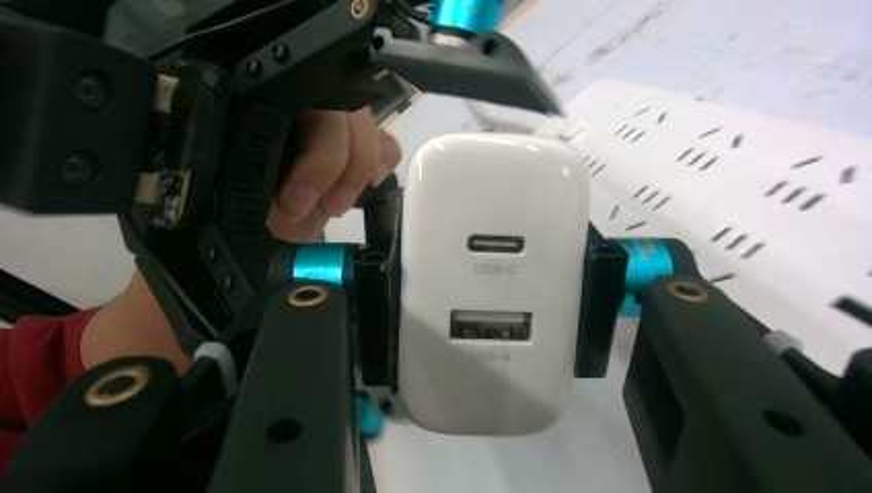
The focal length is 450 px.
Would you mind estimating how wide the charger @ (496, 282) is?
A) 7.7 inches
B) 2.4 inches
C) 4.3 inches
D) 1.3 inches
D
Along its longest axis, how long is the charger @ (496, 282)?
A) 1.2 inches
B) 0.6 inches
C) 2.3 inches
C
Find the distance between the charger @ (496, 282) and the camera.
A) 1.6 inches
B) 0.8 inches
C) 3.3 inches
C
